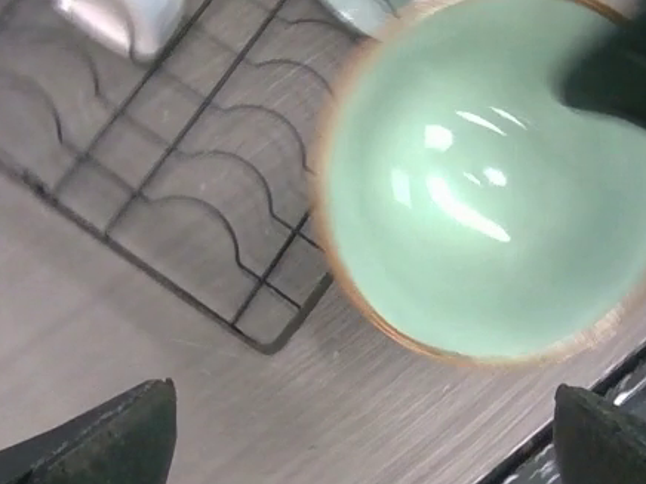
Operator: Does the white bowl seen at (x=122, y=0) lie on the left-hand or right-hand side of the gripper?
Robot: left
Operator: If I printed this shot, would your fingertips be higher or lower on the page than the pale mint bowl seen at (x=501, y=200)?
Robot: lower
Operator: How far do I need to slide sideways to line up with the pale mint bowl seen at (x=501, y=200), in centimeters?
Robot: right: 4.9
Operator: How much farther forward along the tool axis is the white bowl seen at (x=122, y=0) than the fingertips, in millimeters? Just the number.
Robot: 277
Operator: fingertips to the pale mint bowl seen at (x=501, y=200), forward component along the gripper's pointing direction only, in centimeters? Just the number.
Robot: 10.2
